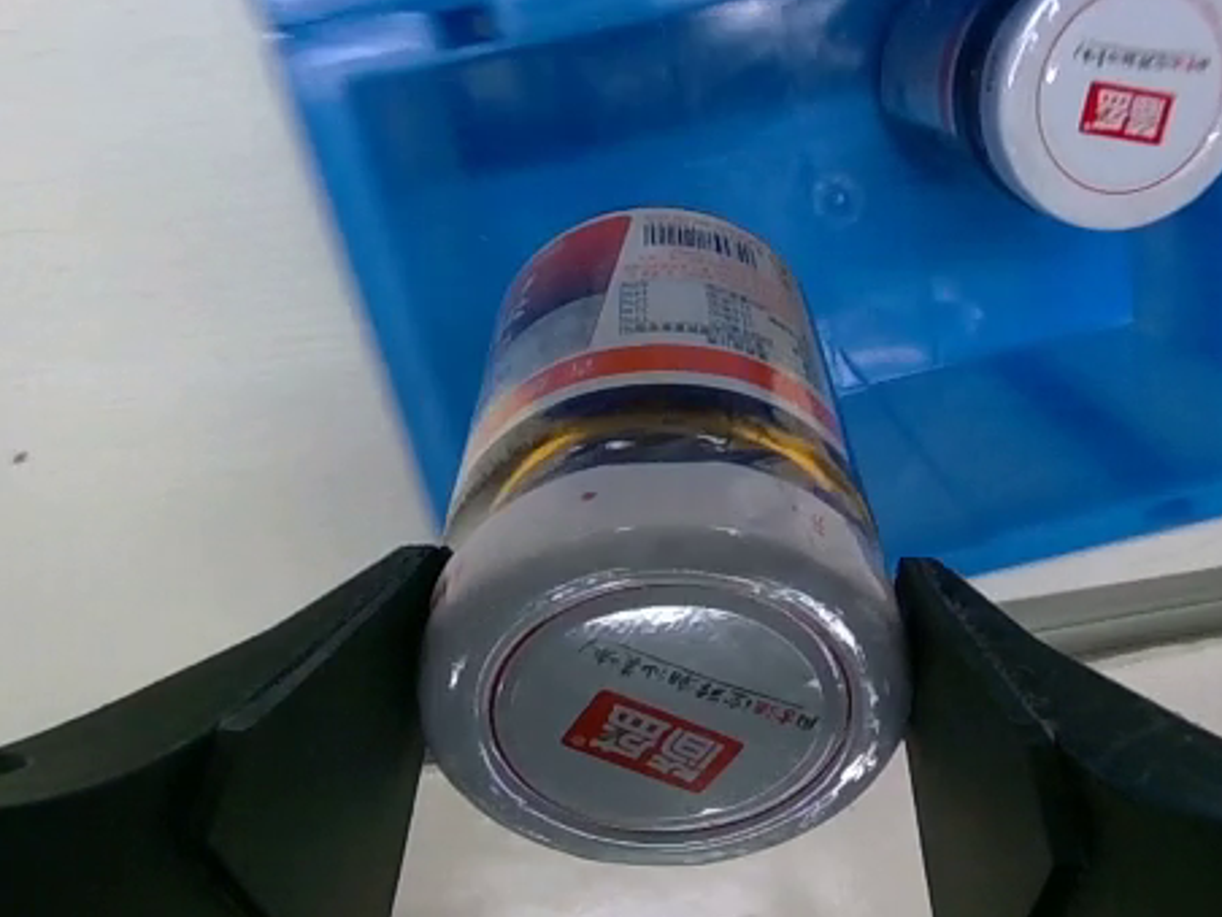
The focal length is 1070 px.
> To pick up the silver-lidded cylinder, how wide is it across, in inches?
2.0 inches.
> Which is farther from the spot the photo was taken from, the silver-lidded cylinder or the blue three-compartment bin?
The blue three-compartment bin.
